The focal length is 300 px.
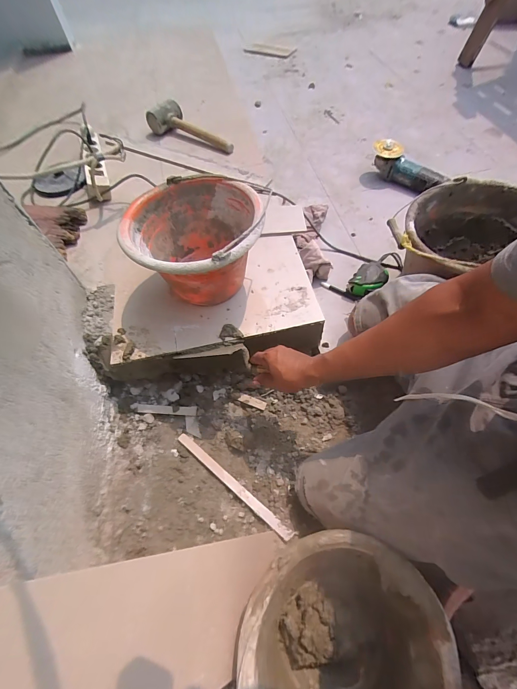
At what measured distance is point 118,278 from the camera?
67.0 centimetres

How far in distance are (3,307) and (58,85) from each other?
1141 mm

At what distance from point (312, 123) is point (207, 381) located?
3.627 feet

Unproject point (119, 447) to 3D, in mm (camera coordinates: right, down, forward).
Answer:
(-284, 210, 617)

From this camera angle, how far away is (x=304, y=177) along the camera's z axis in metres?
0.996

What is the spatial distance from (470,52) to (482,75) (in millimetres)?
186

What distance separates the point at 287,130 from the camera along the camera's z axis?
1138 mm

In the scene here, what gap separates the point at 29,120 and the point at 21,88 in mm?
141

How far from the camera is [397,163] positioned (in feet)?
3.018

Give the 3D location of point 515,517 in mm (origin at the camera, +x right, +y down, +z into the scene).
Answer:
(284, 192, 335)

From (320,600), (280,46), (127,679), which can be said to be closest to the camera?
(127,679)

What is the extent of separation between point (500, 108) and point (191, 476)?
169.1 cm

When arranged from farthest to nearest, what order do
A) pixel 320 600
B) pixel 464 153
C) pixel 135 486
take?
pixel 464 153, pixel 135 486, pixel 320 600

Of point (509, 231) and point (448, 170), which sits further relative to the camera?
point (448, 170)

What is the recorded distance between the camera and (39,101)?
3.423ft

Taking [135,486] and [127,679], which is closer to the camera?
[127,679]

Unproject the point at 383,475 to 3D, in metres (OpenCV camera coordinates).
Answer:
(0.176, 0.186, 0.429)

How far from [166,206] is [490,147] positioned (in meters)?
1.163

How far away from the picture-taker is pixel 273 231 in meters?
0.723

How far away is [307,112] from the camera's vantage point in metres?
1.202

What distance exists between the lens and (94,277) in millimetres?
680

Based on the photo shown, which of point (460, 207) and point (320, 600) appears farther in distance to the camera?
point (460, 207)

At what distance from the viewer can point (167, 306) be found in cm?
62.7
